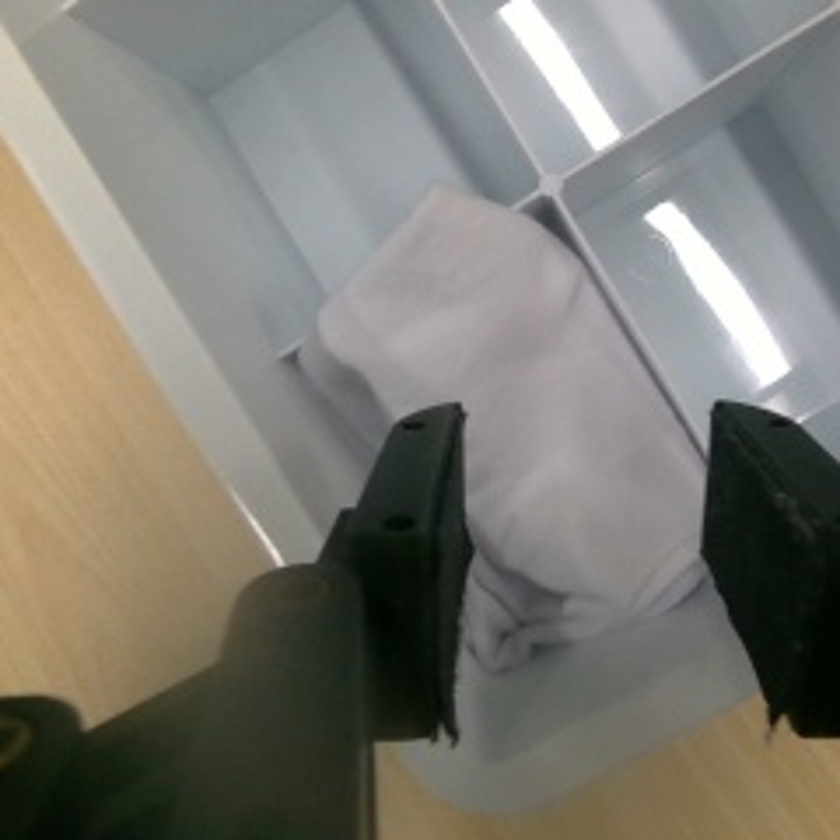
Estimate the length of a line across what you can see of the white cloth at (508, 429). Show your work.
Real size: about 7.9 cm
Edges: (390, 235), (625, 621)
Size in pixels = sqrt((625 - 390)^2 + (621 - 235)^2) = 452 px
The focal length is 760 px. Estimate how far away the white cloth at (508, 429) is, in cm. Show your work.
Depth = focal length * real size / size in pixels = 760 * 7.9 / 452 = 13.3 cm
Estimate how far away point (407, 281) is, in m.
0.13
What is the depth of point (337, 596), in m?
0.07
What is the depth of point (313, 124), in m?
0.18
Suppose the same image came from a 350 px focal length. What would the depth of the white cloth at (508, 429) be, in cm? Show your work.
Depth = focal length * real size / size in pixels = 350 * 7.9 / 452 = 6.1 cm
